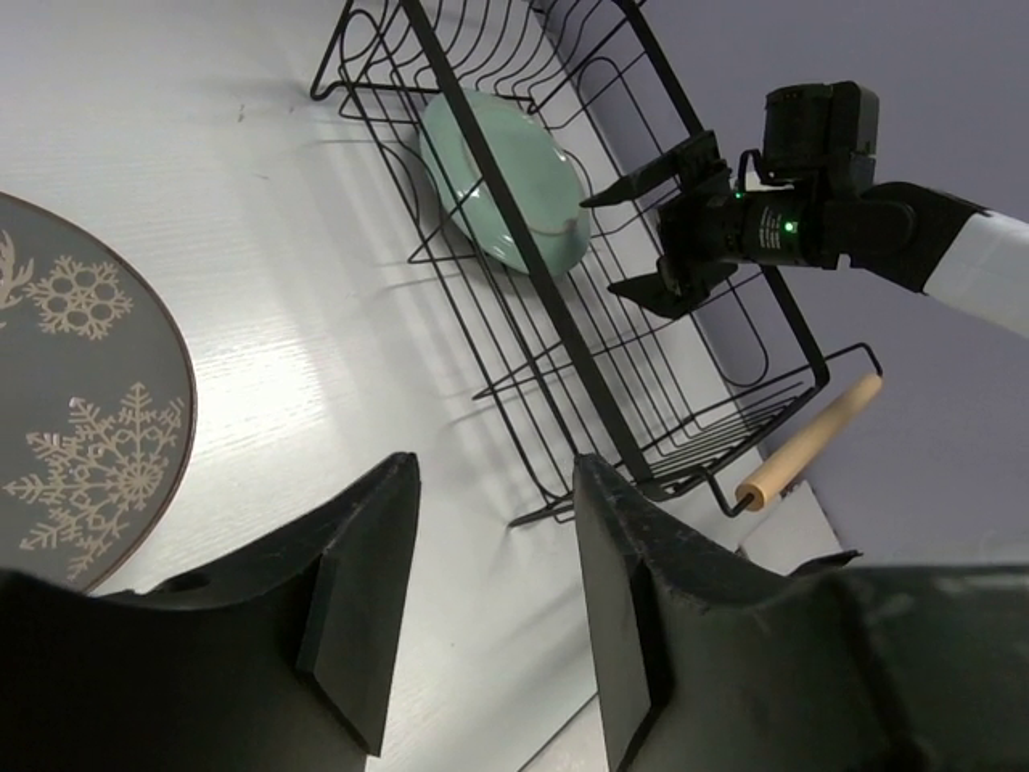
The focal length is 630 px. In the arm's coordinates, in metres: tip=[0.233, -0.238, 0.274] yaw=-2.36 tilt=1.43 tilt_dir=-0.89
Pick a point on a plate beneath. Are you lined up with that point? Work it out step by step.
Plate beneath: at (98, 390)
Going straight down, the gripper lands at: (215, 615)
Offset right in the picture ≈ -0.084 m
Offset up in the picture ≈ 0.084 m
Picture right, in the arm's axes = (cos(yaw), sin(yaw)) = (cos(-2.36), sin(-2.36)) = (-0.710, -0.704)
Picture up, in the arm's axes = (-sin(yaw), cos(yaw)) = (0.704, -0.710)
Move = offset right · picture right + offset up · picture up = -0.084 · (-0.710, -0.704) + 0.084 · (0.704, -0.710) = (0.119, -0.001) m
Target = tip + move = (0.233, -0.238) + (0.119, -0.001) = (0.352, -0.239) m
Distance to move = √(0.119² + (-0.001)²) = 0.119 m
Lined up (within 0.02 m)? 0.119 ≥ 0.02, so no
